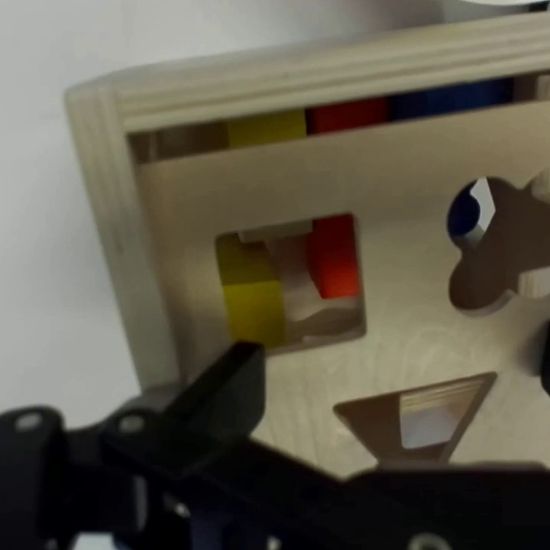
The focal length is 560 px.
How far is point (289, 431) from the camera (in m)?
0.16
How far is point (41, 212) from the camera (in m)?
0.25
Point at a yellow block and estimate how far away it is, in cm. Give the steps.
Pixel: (249, 277)
Opposite edges: (223, 296), (281, 286)
Size in the image = √((281 - 223)² + (296 - 286)²) = 59 px
Actual size ≈ 1.5 cm
Depth = focal length · actual size / size in the image = 560 · 1.5 / 59 = 14.2 cm
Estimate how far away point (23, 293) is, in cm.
26.1
